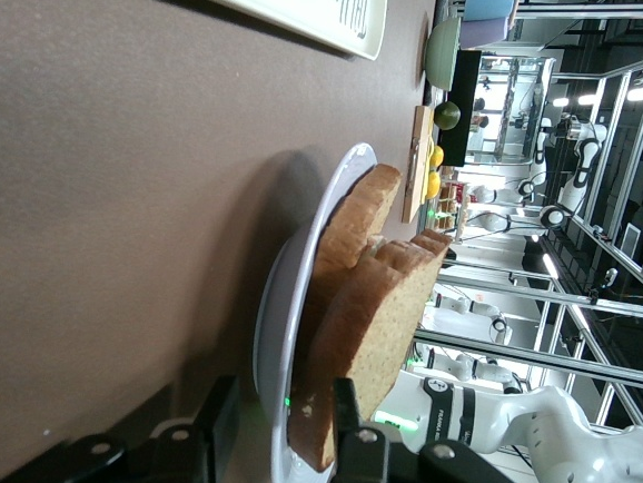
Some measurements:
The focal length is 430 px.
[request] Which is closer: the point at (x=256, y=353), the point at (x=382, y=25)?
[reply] the point at (x=256, y=353)
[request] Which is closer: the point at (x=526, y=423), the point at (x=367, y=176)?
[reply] the point at (x=367, y=176)
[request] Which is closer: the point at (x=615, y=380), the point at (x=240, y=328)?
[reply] the point at (x=240, y=328)
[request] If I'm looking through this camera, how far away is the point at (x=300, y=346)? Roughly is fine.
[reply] around 187 millimetres
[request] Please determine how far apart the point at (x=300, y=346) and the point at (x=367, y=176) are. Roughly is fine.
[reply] around 112 millimetres
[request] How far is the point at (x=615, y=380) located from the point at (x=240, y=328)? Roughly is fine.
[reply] around 1598 millimetres
